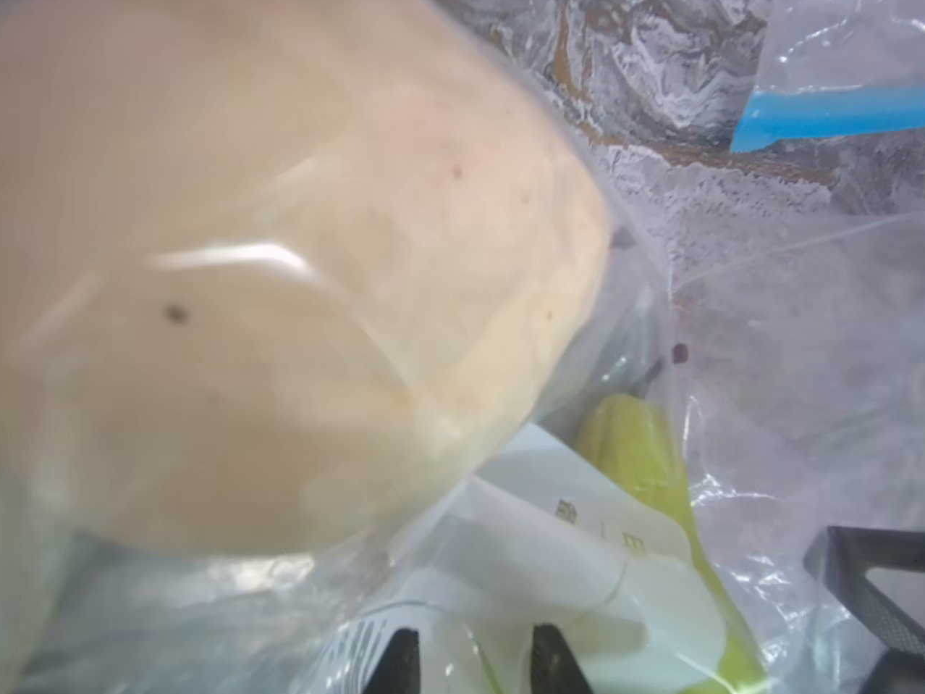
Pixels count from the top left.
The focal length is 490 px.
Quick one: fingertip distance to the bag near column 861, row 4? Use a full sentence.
The straight-line distance between the gripper tips and the bag near column 861, row 4 is 21.3 cm.

